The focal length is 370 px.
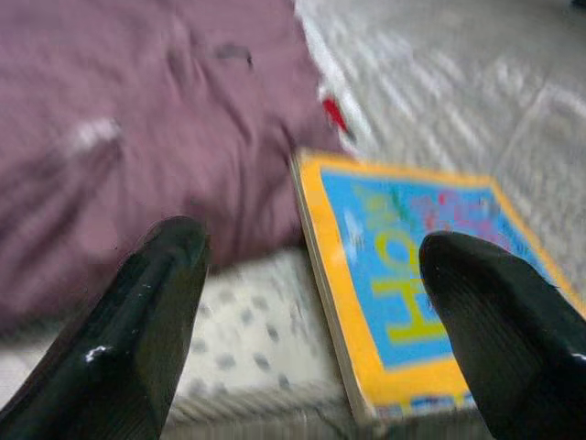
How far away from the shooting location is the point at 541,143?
46.0cm

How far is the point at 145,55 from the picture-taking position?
32.0 cm

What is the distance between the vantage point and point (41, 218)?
15.3 cm

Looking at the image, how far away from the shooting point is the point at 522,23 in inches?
37.54

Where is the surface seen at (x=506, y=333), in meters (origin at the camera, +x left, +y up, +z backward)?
(-0.037, -0.020, -0.065)

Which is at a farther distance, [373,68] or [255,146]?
[373,68]

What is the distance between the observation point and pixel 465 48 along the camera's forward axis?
68.2 cm

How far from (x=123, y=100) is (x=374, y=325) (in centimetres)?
19.1

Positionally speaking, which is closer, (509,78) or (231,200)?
(231,200)

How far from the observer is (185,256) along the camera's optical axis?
0.252 ft

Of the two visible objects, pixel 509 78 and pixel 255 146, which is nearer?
pixel 255 146

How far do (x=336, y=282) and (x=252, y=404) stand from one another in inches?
2.88

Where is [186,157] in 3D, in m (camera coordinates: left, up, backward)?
(0.058, 0.032, -0.194)

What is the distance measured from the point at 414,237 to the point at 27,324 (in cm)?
21.8

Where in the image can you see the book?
[417, 286]

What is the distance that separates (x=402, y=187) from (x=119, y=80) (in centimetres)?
23.7

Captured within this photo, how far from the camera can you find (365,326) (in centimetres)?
18.8

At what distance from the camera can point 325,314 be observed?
198 millimetres
